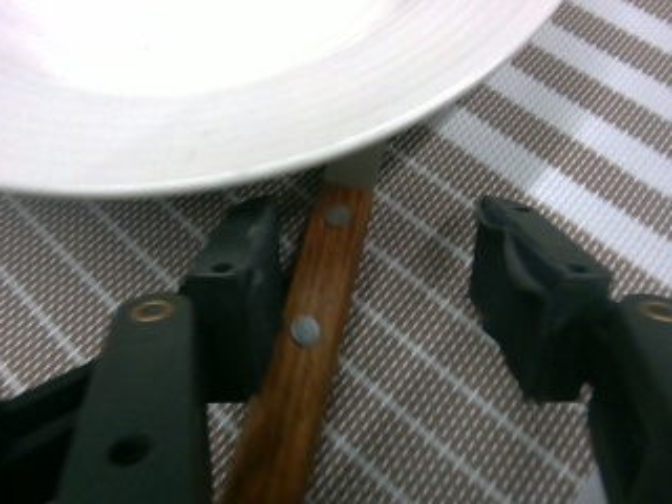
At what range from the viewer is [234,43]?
0.130 meters

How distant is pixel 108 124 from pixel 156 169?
0.020m

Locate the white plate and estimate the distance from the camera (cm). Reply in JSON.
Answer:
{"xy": [164, 82], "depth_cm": 12.3}

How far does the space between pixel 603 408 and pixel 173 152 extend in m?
0.084

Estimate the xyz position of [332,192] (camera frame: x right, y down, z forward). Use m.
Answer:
(-0.001, -0.014, 0.109)

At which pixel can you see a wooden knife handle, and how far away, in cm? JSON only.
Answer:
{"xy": [305, 358], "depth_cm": 8.7}

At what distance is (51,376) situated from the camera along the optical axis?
10.0cm

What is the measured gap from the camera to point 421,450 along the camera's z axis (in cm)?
9.2

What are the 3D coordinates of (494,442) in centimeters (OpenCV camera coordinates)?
(3.2, 3.9, 9.2)

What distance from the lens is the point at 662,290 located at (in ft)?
0.339

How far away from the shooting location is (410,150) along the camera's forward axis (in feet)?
0.393

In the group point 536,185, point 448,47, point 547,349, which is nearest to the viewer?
point 547,349

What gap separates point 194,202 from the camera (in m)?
0.116

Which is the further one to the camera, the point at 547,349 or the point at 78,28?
the point at 78,28

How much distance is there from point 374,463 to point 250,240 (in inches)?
2.01

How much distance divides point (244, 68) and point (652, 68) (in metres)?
0.117

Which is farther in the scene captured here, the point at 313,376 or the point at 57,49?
the point at 57,49

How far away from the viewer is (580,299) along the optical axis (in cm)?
6.9

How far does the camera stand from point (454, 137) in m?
0.121
